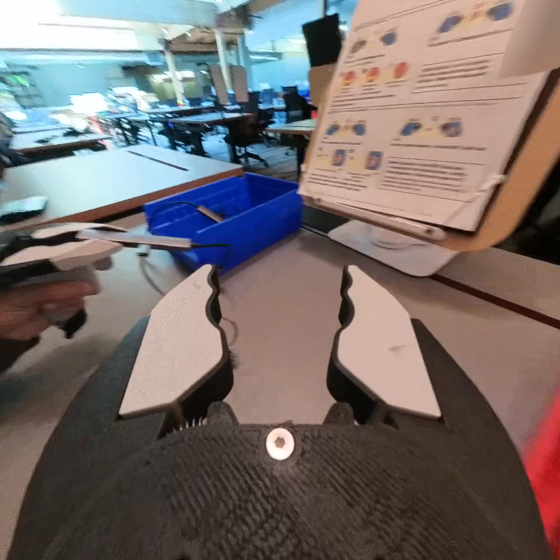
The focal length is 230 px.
the spot at pixel [403, 169] camera depth (centimeters) ... 34.7
dist the spot at pixel [213, 291] to the spot at pixel [474, 256] (centimeters) ... 52.3
the spot at pixel [474, 256] depth (centimeters) ... 44.1
